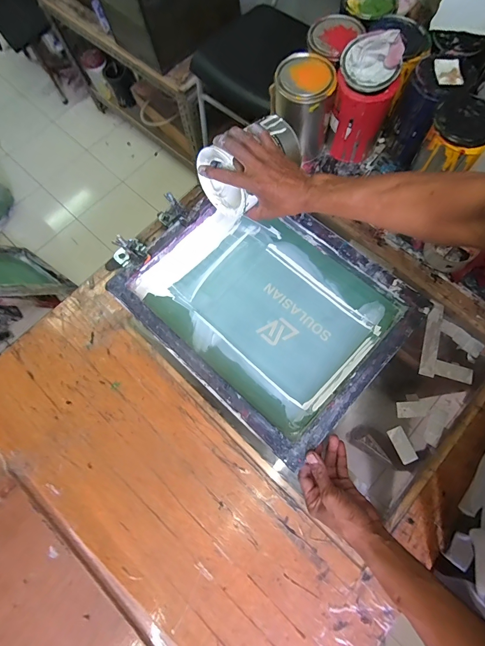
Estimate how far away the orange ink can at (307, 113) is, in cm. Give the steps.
Edge pixels: (327, 59), (302, 162)
Real span ≈ 20.9 cm
Span in the image = √((327 − 302)² + (162 − 59)²) = 106 px
Focal length ≈ 320 px
Distance from the camera = focal length × real span / span in the image = 320 × 20.9 / 106 = 63.1 cm
